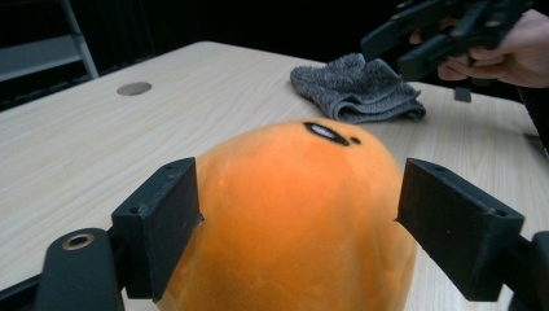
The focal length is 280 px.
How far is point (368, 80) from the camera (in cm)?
36.9
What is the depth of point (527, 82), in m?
0.28
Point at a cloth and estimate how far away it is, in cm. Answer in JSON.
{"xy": [355, 91], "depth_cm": 37.8}
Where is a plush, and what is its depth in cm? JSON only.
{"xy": [291, 214], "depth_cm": 10.5}
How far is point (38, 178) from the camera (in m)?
0.27
